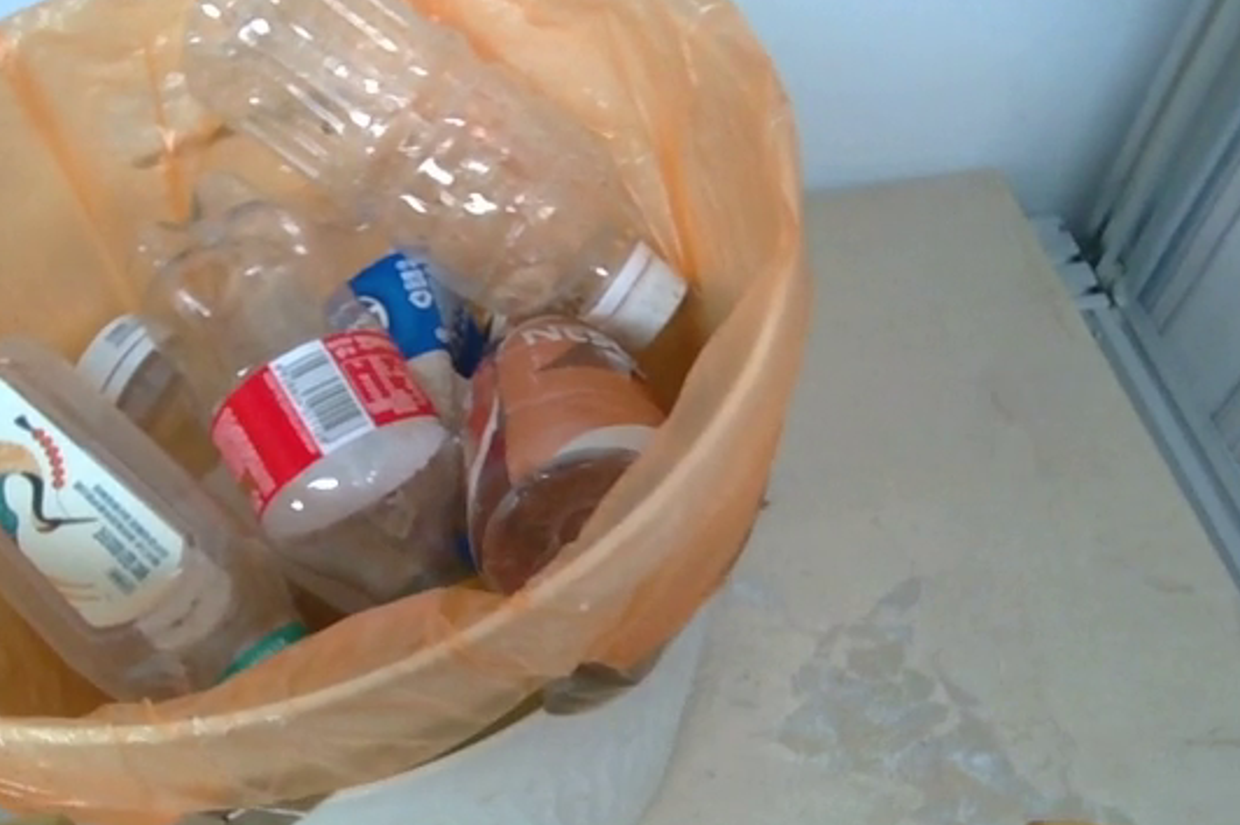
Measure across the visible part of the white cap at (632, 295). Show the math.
Actual span ≈ 2.2 cm
Edges: (613, 280), (667, 321)
Apparent span = √((667 - 613)² + (321 - 280)²) = 68 px
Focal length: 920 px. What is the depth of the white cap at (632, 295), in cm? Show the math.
Depth = focal length · actual span / apparent span = 920 · 2.2 / 68 = 29.8 cm
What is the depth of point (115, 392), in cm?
30.0
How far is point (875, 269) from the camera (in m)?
0.597
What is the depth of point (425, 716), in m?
0.161
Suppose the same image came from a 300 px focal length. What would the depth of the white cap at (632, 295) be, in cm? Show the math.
Depth = focal length · actual span / apparent span = 300 · 2.2 / 68 = 9.7 cm
